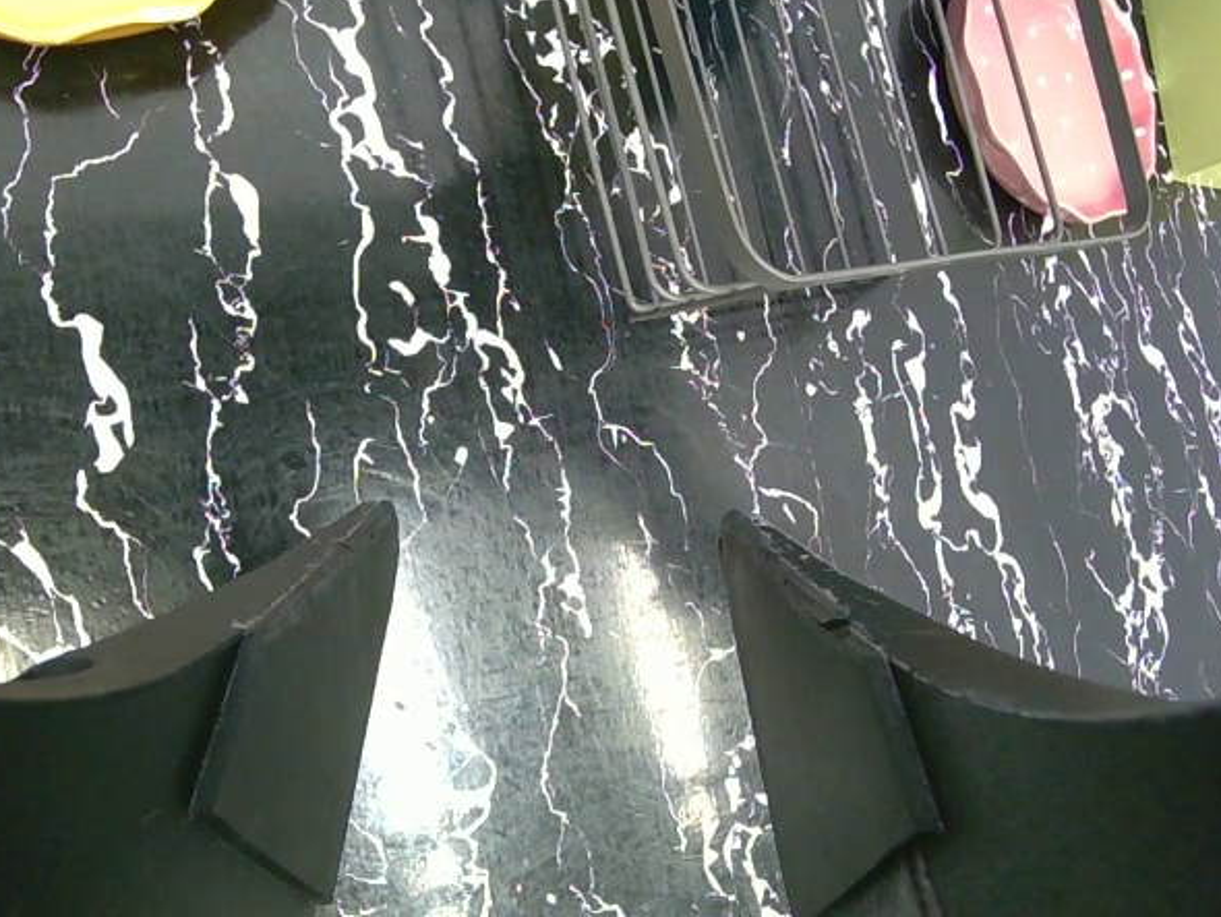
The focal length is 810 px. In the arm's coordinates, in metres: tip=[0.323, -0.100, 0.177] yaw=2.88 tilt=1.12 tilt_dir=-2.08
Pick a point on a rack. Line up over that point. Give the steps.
Rack: pixel (772, 150)
Spot straight below the gripper: (360, 557)
Offset right in the picture ≈ 0.198 m
Offset up in the picture ≈ 0.213 m
Picture right, in the arm's axes = (cos(yaw), sin(yaw)) = (cos(2.88), sin(2.88)) = (-0.966, 0.259)
Picture up, in the arm's axes = (-sin(yaw), cos(yaw)) = (-0.259, -0.966)
Move = offset right · picture right + offset up · picture up = 0.198 · (-0.966, 0.259) + 0.213 · (-0.259, -0.966) = (-0.246, -0.154) m
Target = tip + move = (0.323, -0.100) + (-0.246, -0.154) = (0.077, -0.254) m
Distance to move = √((-0.246)² + (-0.154)²) = 0.290 m
Lined up before moving (within 0.02 m)? 0.290 ≥ 0.02, so no
